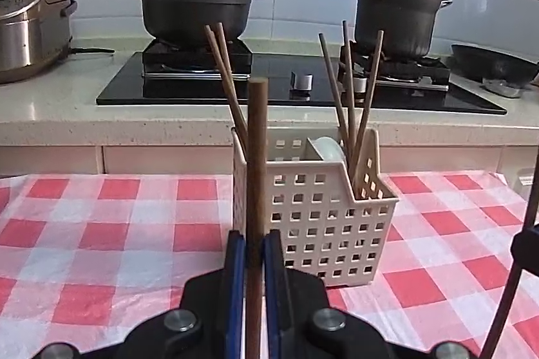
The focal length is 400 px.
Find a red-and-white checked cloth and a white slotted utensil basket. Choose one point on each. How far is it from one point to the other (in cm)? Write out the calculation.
Red-and-white checked cloth: at (79, 258), depth: about 39.7 cm
White slotted utensil basket: at (333, 232), depth: about 35.0 cm
Offset in the image plane: about 26.8 cm
Depth offset = 39.7 - 35.0 = 4.7 cm
Distance = sqrt(offset in the image plane^2 + depth offset^2) = sqrt(26.8^2 + 4.7^2) = 27.2 cm
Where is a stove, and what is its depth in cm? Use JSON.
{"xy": [158, 75], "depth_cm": 73.3}
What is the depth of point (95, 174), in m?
0.581
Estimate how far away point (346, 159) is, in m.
0.386
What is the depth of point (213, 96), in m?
0.648
